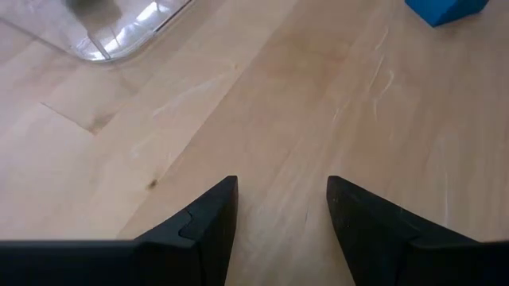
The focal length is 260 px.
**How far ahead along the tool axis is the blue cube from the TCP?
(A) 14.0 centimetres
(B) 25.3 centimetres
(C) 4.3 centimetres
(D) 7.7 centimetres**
D

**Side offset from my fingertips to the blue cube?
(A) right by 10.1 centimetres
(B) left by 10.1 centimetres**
A

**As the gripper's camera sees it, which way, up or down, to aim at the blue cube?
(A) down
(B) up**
B

